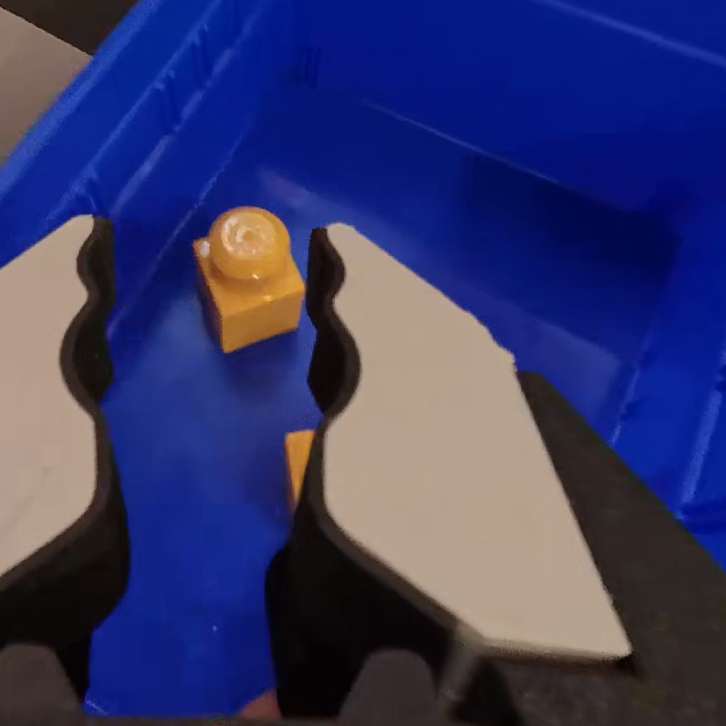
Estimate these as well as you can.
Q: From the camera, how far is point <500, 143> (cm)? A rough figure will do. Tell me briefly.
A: Point <500, 143> lies at roughly 31 centimetres from the camera.
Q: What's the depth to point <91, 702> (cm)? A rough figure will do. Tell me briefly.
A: From where the picture was taken, point <91, 702> is about 23 centimetres away.
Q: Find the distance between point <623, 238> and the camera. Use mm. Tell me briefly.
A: Point <623, 238> has a depth from the camera of 316 millimetres.
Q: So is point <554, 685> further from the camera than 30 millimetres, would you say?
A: yes
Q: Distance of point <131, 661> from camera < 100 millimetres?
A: no
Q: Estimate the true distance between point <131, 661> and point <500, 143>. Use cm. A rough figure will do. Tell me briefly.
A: Taking depth into account, point <131, 661> and point <500, 143> are 25 centimetres apart.
